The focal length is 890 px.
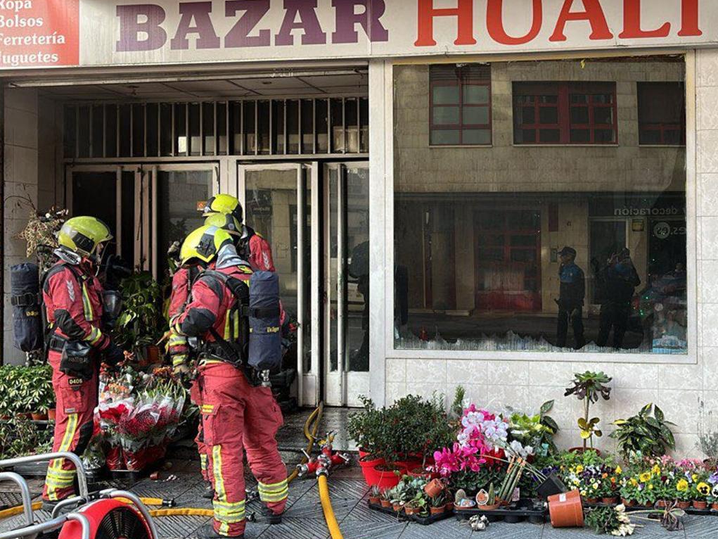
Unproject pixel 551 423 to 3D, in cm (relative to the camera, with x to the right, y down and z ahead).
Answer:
(163, 131, 749)

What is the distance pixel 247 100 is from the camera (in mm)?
10241

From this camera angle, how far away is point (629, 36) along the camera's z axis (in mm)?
7414

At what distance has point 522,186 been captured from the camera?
25.5 ft

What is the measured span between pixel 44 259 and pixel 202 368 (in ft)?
10.5

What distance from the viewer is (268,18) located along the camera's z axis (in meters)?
8.04

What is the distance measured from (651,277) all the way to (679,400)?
1.05 meters

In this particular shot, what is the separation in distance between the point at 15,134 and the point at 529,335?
5.67m

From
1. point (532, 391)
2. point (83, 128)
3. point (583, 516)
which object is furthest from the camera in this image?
point (83, 128)

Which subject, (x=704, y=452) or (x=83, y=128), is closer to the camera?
(x=704, y=452)

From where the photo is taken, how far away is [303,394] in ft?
33.3

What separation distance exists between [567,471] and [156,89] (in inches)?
236

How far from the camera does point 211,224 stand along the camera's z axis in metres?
7.82

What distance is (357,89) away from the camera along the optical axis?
974cm

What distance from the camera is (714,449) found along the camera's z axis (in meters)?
7.28

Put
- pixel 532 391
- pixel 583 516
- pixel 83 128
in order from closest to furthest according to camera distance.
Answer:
pixel 583 516 < pixel 532 391 < pixel 83 128

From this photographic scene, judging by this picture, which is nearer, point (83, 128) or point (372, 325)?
point (372, 325)

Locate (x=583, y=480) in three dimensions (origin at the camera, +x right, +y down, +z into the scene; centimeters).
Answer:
(173, 162, 680)

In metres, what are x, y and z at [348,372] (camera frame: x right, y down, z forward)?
(-0.12, 1.17, 10.09)

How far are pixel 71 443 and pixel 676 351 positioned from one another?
200 inches

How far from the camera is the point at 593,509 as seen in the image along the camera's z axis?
657 centimetres

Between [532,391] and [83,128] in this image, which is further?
[83,128]

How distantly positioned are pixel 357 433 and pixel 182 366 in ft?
5.41
